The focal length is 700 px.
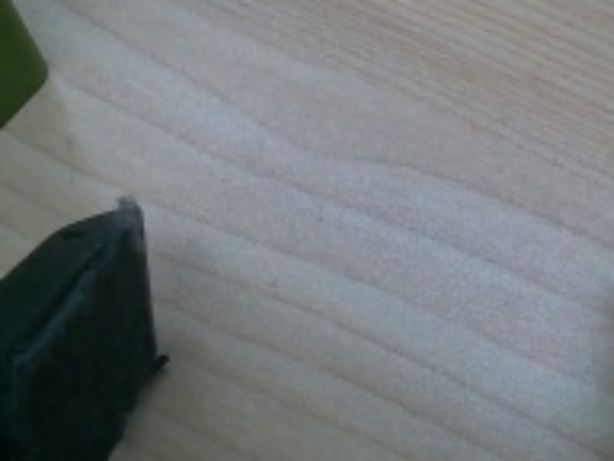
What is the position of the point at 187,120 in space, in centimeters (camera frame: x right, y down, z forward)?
(-2.3, -2.2, 13.6)

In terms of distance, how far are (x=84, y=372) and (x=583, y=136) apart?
94 mm

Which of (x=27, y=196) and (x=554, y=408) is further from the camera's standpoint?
(x=27, y=196)

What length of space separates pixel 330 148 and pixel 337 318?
33 millimetres

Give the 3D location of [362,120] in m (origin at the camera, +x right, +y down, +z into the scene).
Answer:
(0.011, -0.021, 0.132)

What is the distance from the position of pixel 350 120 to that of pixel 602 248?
0.051 metres

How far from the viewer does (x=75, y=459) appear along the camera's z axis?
0.248 ft

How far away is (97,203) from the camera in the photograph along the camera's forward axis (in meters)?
0.130

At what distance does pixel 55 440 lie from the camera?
2.82 inches

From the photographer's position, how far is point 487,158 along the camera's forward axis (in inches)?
4.89

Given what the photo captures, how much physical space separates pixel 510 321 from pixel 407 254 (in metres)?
0.020

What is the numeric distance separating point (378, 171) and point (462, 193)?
0.016 meters

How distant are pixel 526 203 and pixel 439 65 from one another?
34 mm

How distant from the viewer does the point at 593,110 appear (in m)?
0.126

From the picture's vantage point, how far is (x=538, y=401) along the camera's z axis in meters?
0.103

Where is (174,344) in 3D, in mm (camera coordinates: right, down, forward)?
(-22, 18, 117)

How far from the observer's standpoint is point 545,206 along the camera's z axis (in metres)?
0.118

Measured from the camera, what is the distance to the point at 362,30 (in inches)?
5.57

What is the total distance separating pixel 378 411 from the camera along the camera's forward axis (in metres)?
0.107
